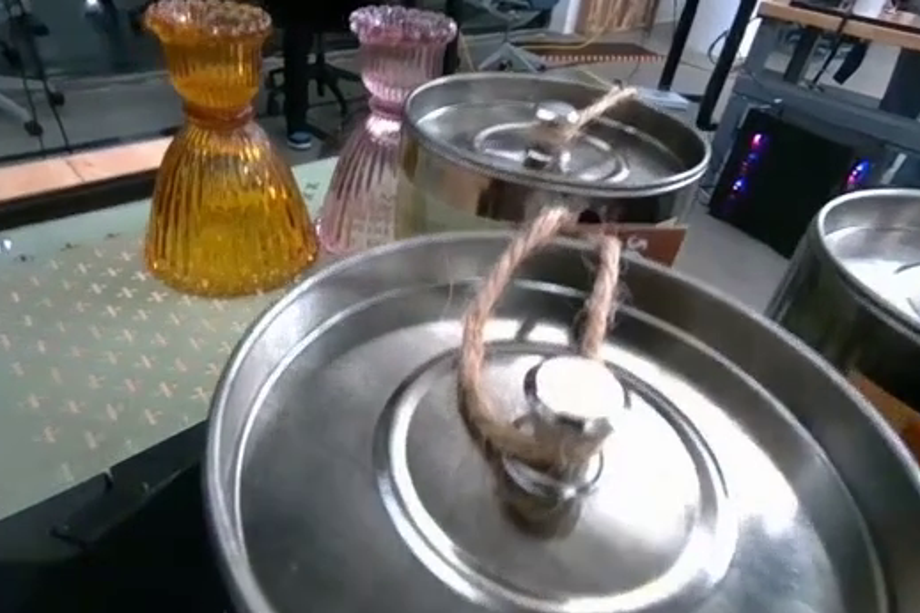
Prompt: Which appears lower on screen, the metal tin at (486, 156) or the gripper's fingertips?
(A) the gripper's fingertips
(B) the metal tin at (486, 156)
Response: (A)

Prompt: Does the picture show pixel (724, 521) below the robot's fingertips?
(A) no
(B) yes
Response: (B)

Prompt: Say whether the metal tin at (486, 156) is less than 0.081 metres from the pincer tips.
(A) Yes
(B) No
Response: (A)

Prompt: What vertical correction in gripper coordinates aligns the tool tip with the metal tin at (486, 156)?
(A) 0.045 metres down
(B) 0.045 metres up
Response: (B)

